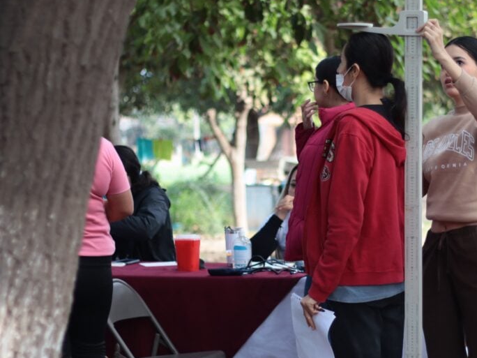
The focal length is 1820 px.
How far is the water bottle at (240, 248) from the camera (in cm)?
990.0
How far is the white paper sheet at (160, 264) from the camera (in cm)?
1076.5
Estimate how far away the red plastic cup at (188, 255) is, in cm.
996.6
